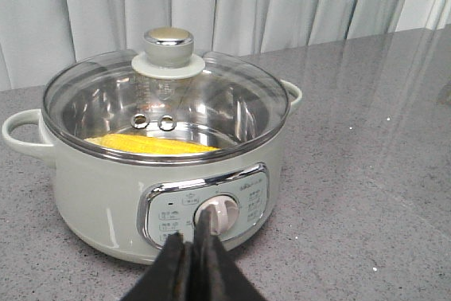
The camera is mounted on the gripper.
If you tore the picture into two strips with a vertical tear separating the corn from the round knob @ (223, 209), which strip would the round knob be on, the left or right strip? right
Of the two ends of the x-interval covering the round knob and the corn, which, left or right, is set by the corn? left
